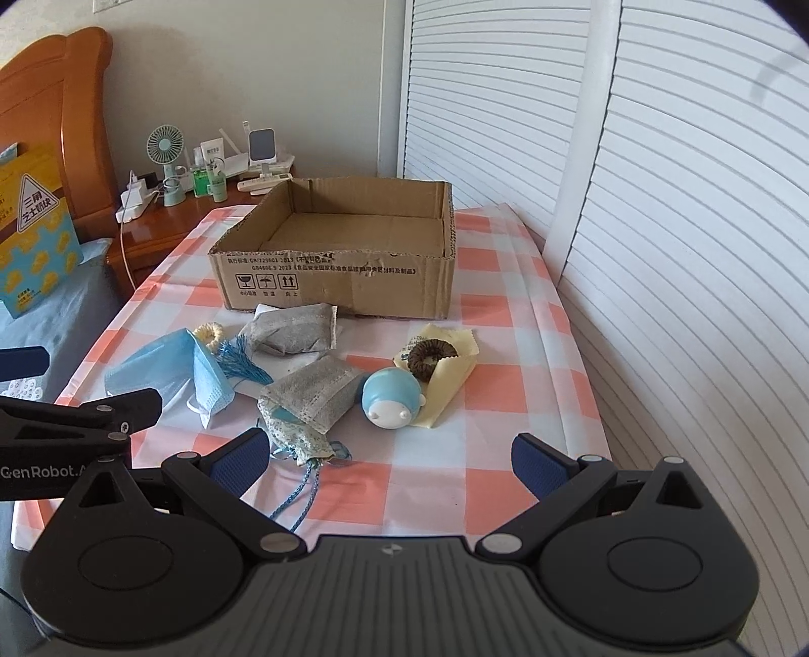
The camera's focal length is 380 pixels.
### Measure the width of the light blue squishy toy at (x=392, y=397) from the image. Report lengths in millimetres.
48 mm

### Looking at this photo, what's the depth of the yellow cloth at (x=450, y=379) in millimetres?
316 mm

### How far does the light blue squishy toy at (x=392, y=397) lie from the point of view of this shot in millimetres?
280 mm

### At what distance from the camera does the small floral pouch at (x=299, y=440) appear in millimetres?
266 mm

